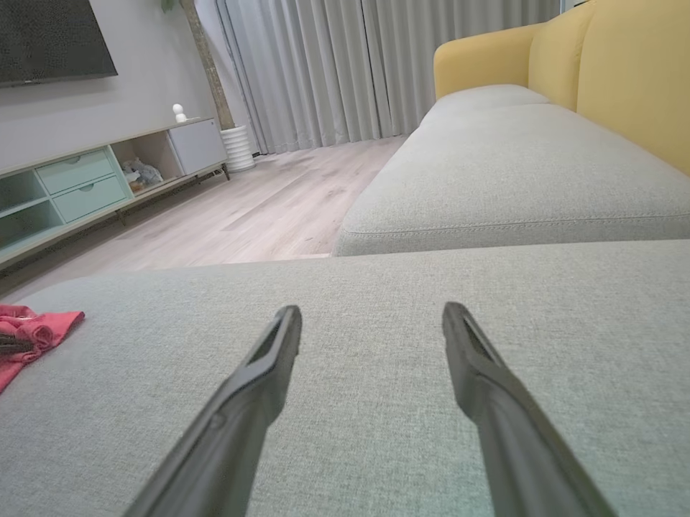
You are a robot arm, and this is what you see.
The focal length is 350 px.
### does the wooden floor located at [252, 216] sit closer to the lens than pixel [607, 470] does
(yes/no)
No.

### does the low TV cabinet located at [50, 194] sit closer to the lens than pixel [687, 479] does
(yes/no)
No.

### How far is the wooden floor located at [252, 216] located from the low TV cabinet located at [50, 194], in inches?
Taking depth into account, the wooden floor located at [252, 216] and the low TV cabinet located at [50, 194] are 37.7 inches apart.

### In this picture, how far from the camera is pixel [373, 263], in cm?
Seen from the camera, pixel [373, 263] lies at a depth of 35.3 centimeters.

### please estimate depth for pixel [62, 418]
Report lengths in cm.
Pixel [62, 418] appears at a camera distance of 22.8 centimeters.

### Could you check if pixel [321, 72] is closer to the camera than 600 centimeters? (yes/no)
Yes.

